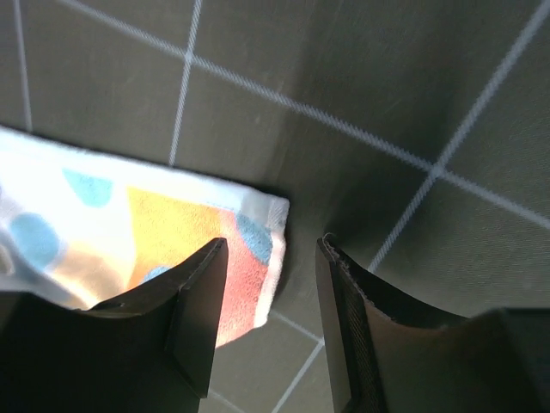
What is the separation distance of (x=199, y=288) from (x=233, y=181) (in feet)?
0.230

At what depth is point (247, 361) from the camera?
21.0cm

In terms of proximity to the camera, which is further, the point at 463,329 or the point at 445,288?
the point at 445,288

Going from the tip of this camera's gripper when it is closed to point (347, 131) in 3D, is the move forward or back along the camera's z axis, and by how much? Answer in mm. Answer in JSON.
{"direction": "back", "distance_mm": 23}

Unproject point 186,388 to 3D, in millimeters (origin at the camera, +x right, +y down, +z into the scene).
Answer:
(-23, 47, 87)

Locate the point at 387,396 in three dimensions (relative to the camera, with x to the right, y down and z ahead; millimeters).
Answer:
(21, 37, 64)

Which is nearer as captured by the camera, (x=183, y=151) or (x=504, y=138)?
(x=504, y=138)

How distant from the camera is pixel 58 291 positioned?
0.796 feet

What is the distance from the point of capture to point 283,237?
155 millimetres

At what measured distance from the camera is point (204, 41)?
0.135m

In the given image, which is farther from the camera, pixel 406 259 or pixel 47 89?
pixel 47 89

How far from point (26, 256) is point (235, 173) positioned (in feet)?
0.655

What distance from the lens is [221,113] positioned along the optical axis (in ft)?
0.476

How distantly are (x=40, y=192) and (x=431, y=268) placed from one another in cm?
24.2

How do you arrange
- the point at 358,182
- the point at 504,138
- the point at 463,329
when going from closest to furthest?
1. the point at 463,329
2. the point at 504,138
3. the point at 358,182

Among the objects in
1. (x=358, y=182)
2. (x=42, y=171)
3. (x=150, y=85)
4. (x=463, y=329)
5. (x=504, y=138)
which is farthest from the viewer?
(x=42, y=171)

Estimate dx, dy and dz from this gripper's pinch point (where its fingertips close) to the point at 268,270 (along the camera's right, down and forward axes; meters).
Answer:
(-0.001, 0.013, 0.013)

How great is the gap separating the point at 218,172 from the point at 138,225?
69 mm

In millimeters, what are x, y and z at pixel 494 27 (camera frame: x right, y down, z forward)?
(64, -52, 97)

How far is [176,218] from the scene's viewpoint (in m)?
0.180

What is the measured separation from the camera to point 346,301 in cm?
9.2

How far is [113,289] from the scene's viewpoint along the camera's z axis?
0.219 metres

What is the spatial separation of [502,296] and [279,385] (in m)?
0.139

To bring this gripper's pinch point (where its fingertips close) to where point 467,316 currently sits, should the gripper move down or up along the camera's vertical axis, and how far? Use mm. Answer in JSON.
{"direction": "down", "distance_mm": 27}

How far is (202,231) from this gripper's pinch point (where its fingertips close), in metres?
0.045

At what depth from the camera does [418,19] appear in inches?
4.08

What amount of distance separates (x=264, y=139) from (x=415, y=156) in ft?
0.197
